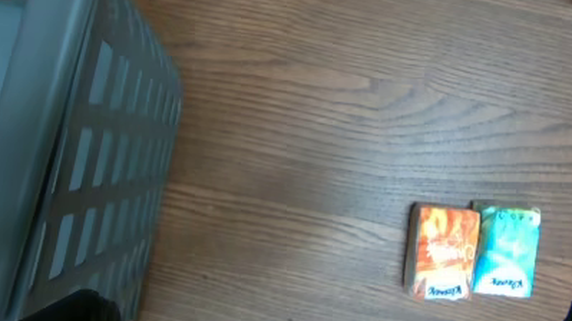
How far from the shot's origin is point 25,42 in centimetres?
12.3

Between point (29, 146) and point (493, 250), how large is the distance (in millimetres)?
342

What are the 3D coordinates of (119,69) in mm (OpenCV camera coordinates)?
(-75, -42, 220)

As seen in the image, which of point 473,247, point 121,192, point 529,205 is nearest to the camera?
point 121,192

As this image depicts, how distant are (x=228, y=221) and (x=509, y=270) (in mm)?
237

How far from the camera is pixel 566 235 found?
0.389 metres

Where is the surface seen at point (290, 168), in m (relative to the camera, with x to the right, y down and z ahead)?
(0.005, 0.007, 0.405)

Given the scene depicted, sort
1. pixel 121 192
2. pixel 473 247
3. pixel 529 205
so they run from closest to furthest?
pixel 121 192 < pixel 473 247 < pixel 529 205

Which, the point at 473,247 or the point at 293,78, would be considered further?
the point at 293,78

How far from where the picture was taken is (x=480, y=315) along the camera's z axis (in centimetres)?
39.3

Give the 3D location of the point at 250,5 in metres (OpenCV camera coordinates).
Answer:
(-0.030, -0.135, 0.409)

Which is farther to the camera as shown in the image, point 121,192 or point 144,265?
point 144,265

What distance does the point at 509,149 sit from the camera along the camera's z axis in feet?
1.289

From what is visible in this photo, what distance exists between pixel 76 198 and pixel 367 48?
0.921 ft

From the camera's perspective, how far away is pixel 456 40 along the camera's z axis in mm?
397

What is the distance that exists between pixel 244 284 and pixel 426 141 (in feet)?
0.658

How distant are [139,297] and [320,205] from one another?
6.74 inches

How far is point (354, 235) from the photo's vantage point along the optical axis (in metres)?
0.401

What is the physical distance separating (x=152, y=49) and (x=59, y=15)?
0.155 m

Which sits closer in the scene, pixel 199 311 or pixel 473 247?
pixel 473 247

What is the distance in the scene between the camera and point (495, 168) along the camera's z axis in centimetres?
39.3

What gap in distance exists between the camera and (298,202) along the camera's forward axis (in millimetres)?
405

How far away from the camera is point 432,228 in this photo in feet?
1.210
